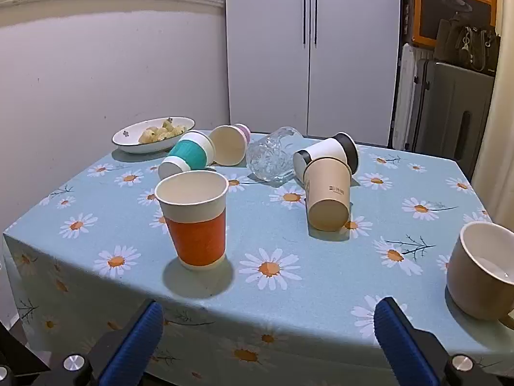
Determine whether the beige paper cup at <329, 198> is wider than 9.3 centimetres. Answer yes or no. No.
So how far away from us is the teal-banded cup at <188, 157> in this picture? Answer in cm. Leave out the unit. 45.9
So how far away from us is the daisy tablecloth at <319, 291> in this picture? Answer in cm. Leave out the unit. 29.5
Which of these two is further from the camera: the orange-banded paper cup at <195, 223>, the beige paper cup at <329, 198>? beige paper cup
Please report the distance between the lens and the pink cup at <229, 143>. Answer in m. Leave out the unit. 0.525
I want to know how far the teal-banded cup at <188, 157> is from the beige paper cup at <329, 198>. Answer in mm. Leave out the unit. 241
